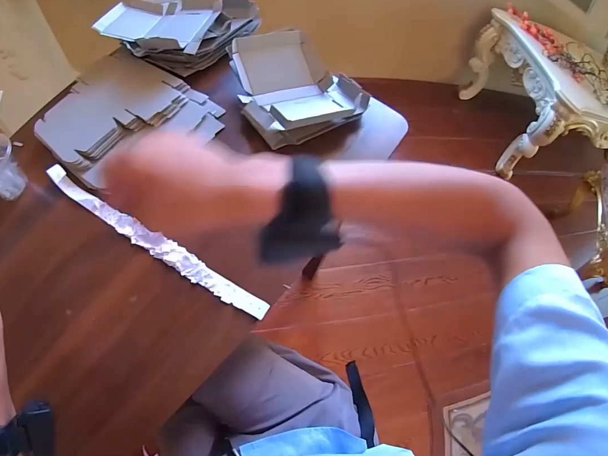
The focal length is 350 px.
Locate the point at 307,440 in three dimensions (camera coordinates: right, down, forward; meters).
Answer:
(0.017, 0.289, 0.412)

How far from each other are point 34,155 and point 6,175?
0.287ft

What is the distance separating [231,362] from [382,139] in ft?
1.373

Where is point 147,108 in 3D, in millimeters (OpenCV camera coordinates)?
(-241, -197, 487)

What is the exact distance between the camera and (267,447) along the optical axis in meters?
0.403

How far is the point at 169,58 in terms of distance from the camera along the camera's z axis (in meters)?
0.532

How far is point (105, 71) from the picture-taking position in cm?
52.8

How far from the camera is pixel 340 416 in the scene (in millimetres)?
455

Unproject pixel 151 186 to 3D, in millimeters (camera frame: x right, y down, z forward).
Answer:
(-114, -33, 243)

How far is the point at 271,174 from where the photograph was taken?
0.254 meters

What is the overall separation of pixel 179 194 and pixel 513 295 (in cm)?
25.8

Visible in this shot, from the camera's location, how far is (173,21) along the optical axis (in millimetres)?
560

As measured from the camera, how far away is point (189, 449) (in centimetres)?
44.2

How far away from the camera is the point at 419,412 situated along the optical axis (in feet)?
3.597

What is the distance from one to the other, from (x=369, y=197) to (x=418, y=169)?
0.154ft

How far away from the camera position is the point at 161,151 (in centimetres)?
23.8
